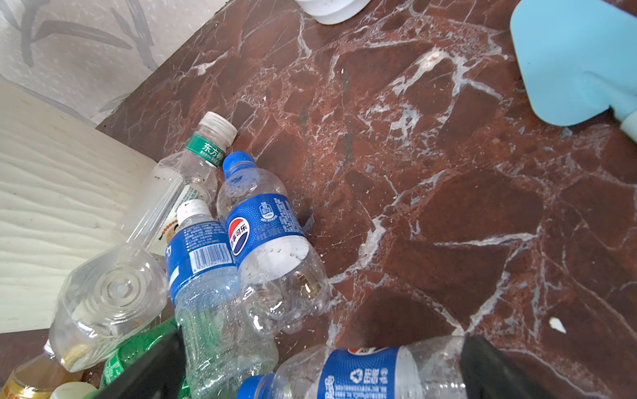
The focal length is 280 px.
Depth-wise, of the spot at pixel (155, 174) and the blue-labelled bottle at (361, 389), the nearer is the blue-labelled bottle at (361, 389).
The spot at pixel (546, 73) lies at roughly 181 millimeters from the camera.
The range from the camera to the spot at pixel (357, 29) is 291 millimeters.
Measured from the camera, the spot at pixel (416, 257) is 201 millimeters away.
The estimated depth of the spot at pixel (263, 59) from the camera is 356 millimeters.
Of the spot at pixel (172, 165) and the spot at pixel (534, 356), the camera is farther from the spot at pixel (172, 165).
